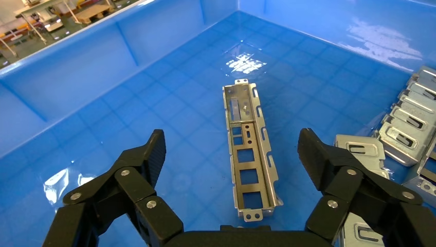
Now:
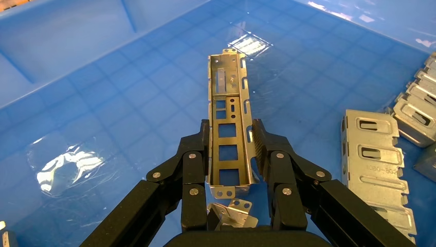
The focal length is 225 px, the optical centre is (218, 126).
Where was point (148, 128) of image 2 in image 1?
hidden
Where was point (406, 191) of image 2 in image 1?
hidden
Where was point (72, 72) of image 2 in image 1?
[80, 107]
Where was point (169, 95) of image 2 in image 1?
[173, 127]
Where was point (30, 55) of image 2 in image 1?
[43, 97]
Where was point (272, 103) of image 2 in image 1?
[269, 130]
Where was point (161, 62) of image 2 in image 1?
[163, 94]
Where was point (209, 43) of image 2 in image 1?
[207, 73]
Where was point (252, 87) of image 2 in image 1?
hidden
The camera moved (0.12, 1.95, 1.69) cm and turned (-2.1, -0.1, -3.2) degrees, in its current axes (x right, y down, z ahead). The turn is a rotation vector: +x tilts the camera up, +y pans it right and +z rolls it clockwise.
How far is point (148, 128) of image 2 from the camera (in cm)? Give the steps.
Same point in image 1: hidden, so can't triangulate
Estimated depth ≈ 19.9 cm
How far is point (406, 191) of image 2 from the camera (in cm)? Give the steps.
Same point in image 1: hidden, so can't triangulate
Estimated depth ≈ 13.8 cm
